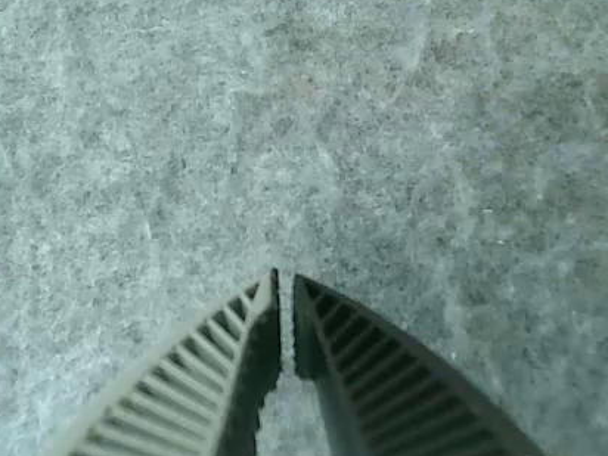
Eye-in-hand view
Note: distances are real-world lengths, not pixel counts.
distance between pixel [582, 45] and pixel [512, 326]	7.1 centimetres
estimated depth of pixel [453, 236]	15.4 centimetres
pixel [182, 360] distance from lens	10.6 centimetres
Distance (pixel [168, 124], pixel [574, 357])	11.2 centimetres
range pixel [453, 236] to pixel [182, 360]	7.5 centimetres
